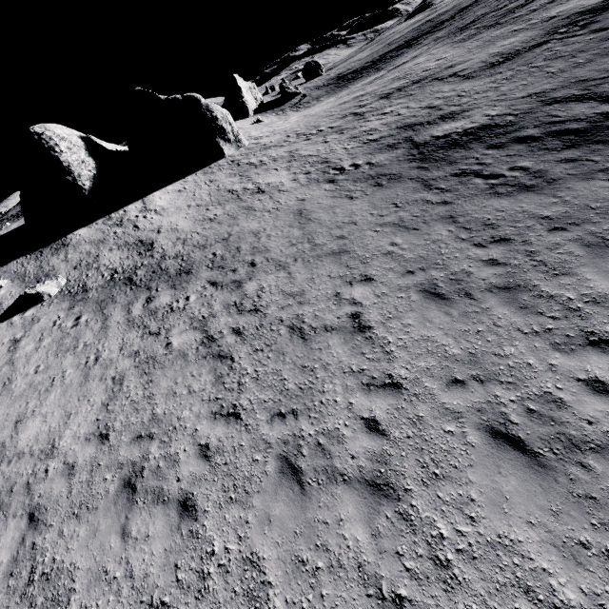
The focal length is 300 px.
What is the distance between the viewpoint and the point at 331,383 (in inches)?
300

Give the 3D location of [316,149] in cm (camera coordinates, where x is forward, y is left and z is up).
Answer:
(2283, -89, 1159)

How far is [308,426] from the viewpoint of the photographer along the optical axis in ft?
22.9

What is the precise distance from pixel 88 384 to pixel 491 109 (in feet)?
74.4

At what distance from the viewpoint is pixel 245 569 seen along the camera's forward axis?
5.38 m

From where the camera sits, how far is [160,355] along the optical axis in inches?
427

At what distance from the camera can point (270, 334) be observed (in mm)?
9836

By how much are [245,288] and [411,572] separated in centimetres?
987

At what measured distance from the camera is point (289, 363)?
8602mm

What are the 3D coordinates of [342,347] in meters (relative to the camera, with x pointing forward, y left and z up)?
(8.36, -1.03, -1.19)

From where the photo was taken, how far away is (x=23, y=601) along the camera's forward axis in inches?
241

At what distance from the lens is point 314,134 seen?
2633 cm

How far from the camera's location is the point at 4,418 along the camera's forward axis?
34.8 feet

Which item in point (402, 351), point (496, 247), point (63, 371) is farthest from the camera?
point (63, 371)

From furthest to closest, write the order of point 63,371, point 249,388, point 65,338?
point 65,338, point 63,371, point 249,388

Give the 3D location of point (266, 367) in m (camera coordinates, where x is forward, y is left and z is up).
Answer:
(8.80, 1.09, -1.83)

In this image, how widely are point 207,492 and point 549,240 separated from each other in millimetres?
10795

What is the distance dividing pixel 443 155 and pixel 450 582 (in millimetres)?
15818

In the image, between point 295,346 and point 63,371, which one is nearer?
point 295,346

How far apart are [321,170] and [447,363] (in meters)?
15.9

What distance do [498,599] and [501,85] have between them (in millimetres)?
23747

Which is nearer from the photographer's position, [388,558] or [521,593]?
[521,593]

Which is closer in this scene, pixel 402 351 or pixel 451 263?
pixel 402 351
